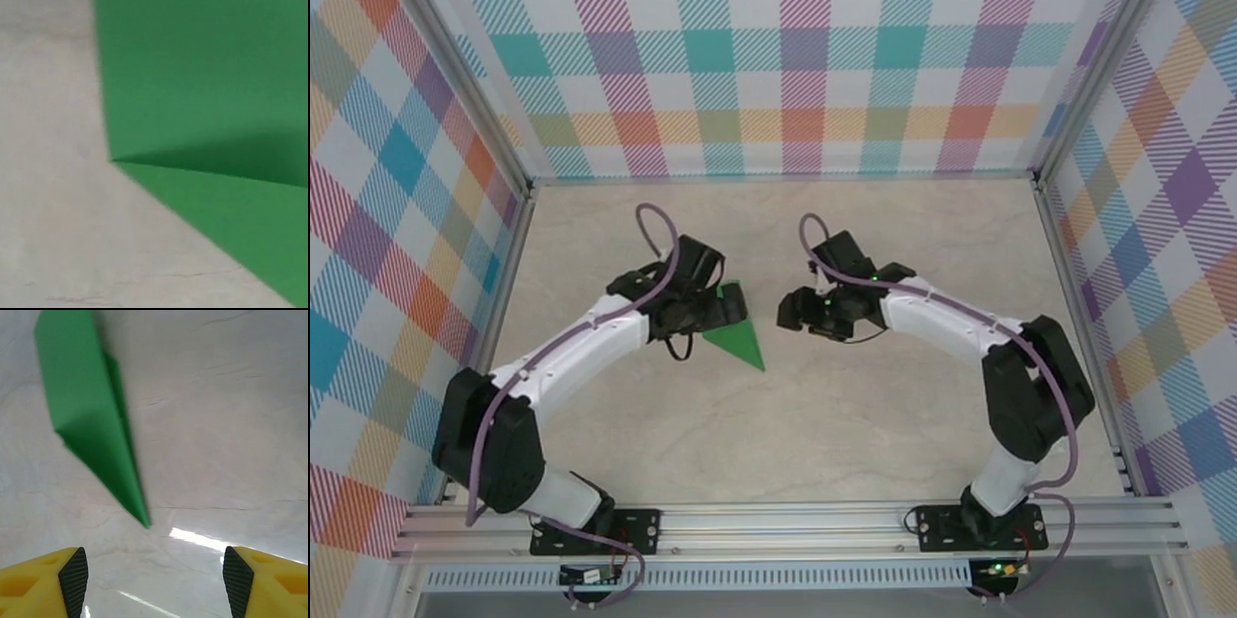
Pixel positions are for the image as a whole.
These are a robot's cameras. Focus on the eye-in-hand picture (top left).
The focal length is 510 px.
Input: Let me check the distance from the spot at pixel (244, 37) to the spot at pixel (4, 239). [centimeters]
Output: around 12.8cm
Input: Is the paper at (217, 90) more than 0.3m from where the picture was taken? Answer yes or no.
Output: no
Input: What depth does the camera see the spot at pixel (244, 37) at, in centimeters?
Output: around 21.6cm
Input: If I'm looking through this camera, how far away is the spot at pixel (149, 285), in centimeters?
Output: around 21.7cm
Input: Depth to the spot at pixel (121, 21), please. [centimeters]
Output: around 21.3cm
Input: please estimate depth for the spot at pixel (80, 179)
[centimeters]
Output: around 21.4cm
